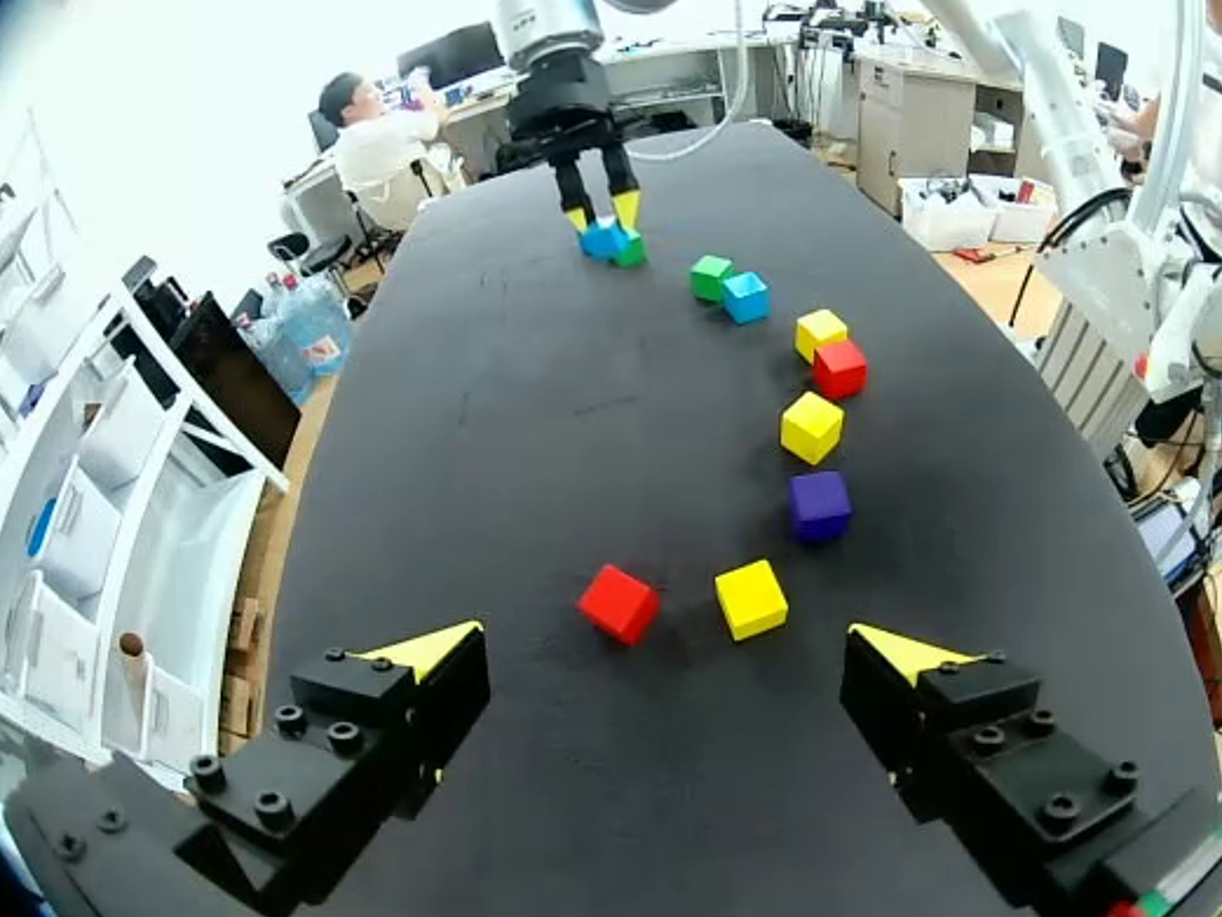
Looking from the camera, where would a wedge on the red cube at pixel column 618, row 603 stop it from drifting sideways into the blue cube at pixel column 819, row 493, left or right? Answer in JSON.
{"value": "right"}
Viewed in portrait after an anticlockwise quarter-turn, does the blue cube at pixel column 819, row 493 lie toward the top or bottom? Answer in JSON.
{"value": "top"}
